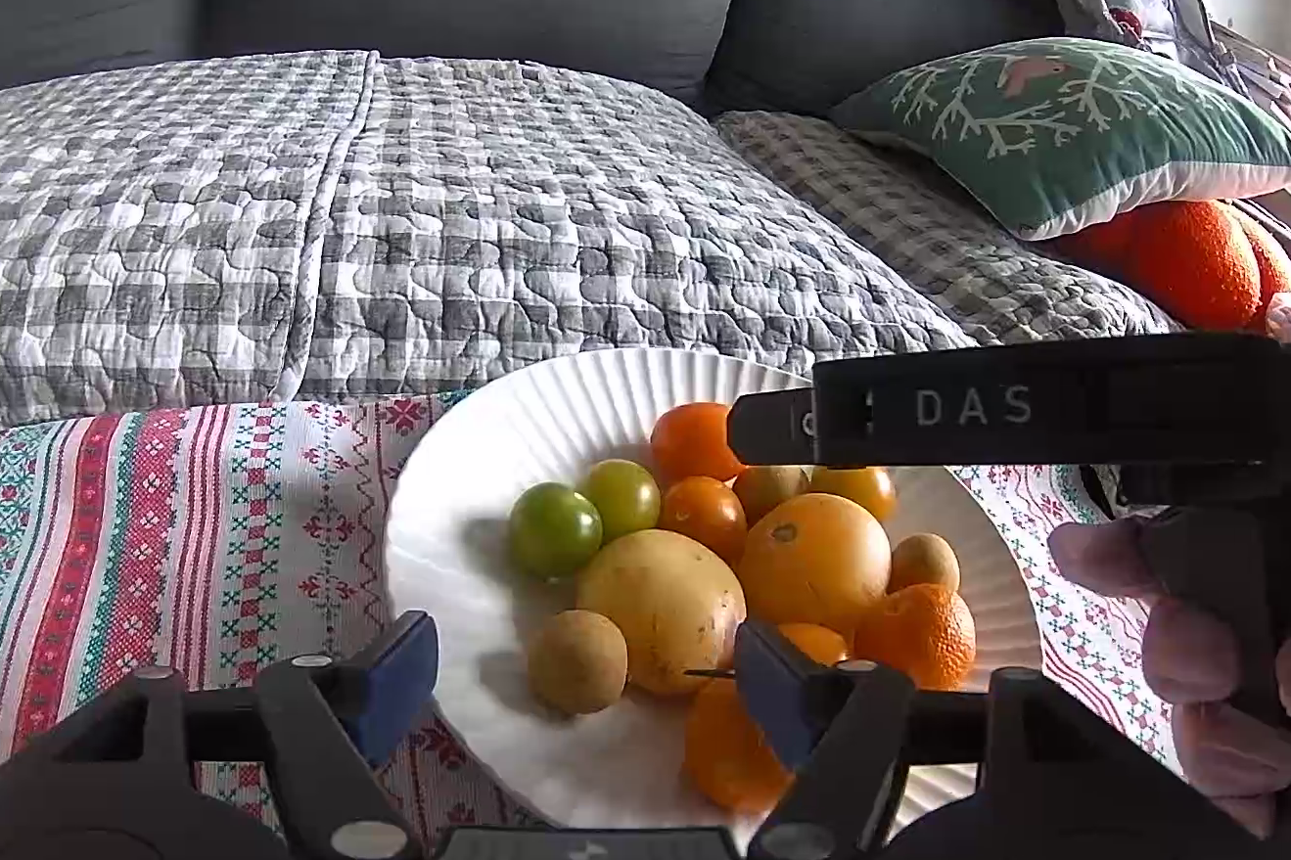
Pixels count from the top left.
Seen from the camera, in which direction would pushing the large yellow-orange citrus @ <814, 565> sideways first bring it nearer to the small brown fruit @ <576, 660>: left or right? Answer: Left
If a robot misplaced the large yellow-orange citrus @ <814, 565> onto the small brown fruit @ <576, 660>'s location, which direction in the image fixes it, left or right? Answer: Right
